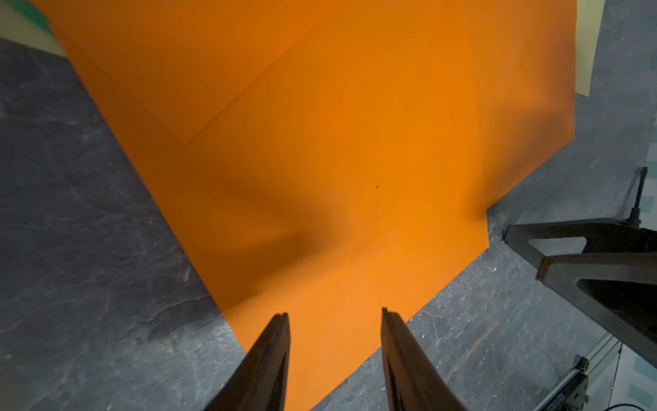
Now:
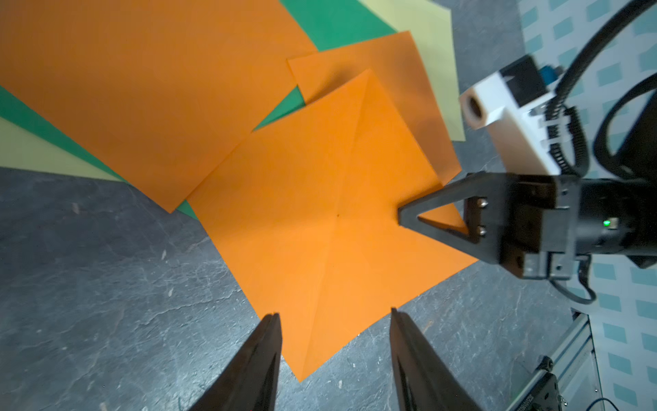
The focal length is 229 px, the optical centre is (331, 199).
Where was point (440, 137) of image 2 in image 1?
[564, 85]
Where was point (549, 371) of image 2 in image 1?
[583, 372]
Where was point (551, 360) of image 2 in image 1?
[588, 361]
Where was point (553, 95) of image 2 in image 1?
moved
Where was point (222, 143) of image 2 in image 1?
[279, 25]
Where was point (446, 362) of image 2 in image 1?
[500, 364]
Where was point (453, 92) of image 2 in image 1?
[595, 17]
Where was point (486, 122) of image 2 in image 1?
moved
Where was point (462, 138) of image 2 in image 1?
[585, 91]
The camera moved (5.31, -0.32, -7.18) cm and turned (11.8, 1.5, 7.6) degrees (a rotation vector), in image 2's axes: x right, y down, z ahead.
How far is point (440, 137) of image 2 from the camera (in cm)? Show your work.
In image 1: (564, 85)
Lens distortion: small
Without the rotation = (564, 85) rotated by (-11.8, -1.5, -7.6) degrees = (521, 115)
Parallax in x = 521 − 440 = 81 px
Pixels from centre = 521 − 331 = 190 px
Depth = (focal length × move right − pixels from centre × move ahead) ÷ parallax = (229 × 5.31 − 190 × (-7.18)) ÷ 81 = (1215.99 − (-1364.2)) ÷ 81 = 2580.19 ÷ 81 = 31.9 cm
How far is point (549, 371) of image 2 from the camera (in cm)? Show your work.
In image 1: (583, 372)
Lens distortion: small, but non-square pixels can throw off triangulation
Estimated depth ≈ 38.9 cm
